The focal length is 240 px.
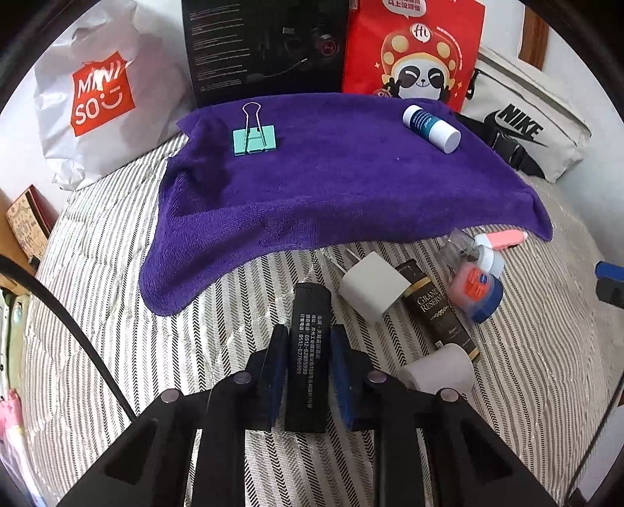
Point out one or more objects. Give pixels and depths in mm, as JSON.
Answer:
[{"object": "black bar", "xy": [307, 351], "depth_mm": 112}, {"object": "striped bedspread", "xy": [116, 351], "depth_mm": 114}, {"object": "green binder clip", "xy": [254, 137], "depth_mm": 204}]

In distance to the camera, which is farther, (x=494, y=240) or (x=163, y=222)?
(x=494, y=240)

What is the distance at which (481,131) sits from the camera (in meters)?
0.284

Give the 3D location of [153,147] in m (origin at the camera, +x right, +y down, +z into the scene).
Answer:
(-0.205, -0.163, 0.236)

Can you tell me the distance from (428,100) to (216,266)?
1.194 feet

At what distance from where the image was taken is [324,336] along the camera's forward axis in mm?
118

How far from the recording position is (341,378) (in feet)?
0.268

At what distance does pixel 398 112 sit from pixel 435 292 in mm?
266

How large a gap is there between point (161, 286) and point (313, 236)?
0.098 m

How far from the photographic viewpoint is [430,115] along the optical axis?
22.5 centimetres

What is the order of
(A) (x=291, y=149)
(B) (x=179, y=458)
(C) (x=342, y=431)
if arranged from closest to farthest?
(B) (x=179, y=458) → (C) (x=342, y=431) → (A) (x=291, y=149)

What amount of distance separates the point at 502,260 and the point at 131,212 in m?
0.319

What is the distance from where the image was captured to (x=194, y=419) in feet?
0.200

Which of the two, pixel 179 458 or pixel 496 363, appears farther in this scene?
pixel 496 363

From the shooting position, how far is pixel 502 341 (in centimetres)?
12.1

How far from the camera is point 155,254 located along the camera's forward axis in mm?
122

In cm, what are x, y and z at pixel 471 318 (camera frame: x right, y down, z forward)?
(10.9, 3.2, 13.1)

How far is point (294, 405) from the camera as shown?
9.9 centimetres
